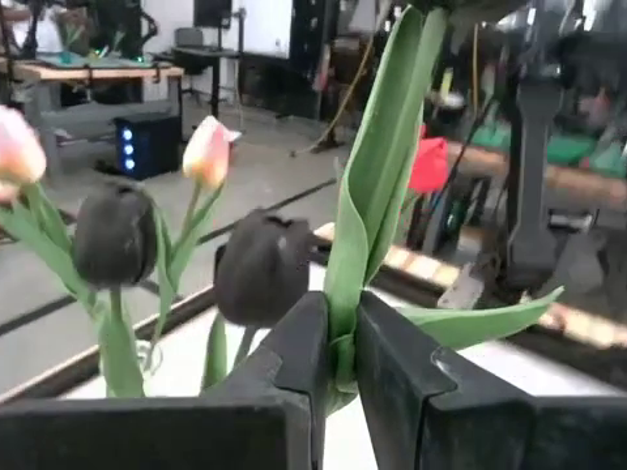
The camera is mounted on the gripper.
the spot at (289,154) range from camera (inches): 180
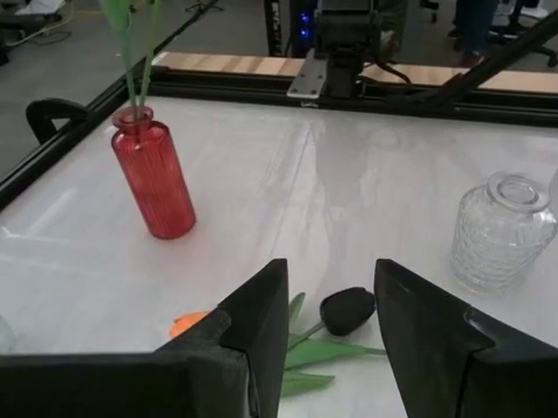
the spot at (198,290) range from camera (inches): 14
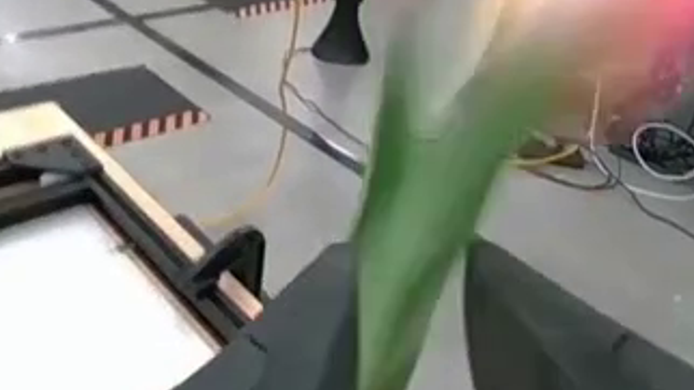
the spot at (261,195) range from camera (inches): 84
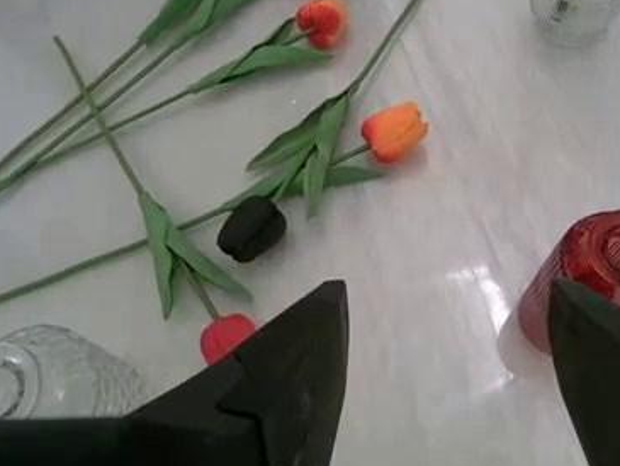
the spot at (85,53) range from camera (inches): 19
